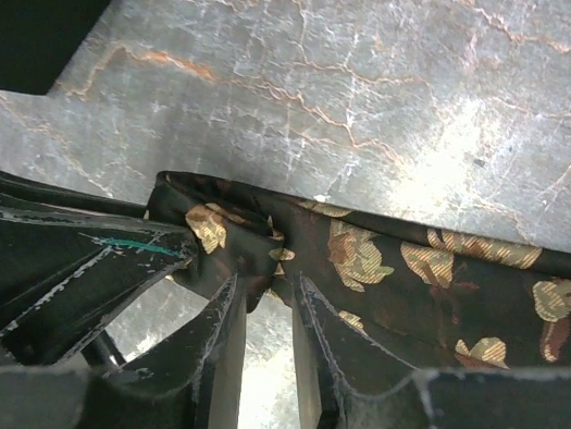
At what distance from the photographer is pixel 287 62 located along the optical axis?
7.86 inches

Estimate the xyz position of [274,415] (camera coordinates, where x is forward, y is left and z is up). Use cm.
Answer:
(21.4, 0.5, -9.3)

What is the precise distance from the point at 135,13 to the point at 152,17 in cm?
1.4

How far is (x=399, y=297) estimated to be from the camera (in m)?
0.168

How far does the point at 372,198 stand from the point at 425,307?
0.045 meters

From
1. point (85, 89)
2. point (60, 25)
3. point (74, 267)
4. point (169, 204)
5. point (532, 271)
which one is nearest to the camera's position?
point (532, 271)

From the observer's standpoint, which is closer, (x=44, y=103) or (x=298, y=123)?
(x=298, y=123)

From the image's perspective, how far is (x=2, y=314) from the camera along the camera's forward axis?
0.153m

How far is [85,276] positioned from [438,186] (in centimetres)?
13.2

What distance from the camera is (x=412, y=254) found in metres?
0.166

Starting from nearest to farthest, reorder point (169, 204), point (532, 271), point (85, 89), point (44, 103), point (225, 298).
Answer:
point (225, 298) < point (532, 271) < point (169, 204) < point (85, 89) < point (44, 103)

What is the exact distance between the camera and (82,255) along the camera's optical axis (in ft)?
0.554

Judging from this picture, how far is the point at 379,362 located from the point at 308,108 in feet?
0.439

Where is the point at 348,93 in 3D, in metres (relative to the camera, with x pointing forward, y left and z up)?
(0.185, -0.024, 0.047)

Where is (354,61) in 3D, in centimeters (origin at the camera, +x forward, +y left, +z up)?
(18.3, -2.6, 5.8)

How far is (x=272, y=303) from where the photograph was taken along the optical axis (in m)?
0.211

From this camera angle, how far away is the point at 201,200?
0.630 feet

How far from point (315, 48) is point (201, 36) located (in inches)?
2.53

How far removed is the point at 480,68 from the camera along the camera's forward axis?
158 millimetres

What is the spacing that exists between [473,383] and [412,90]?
0.498ft

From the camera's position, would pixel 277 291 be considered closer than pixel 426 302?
No

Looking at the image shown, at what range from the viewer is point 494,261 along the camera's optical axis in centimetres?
15.3

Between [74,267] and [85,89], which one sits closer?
[74,267]
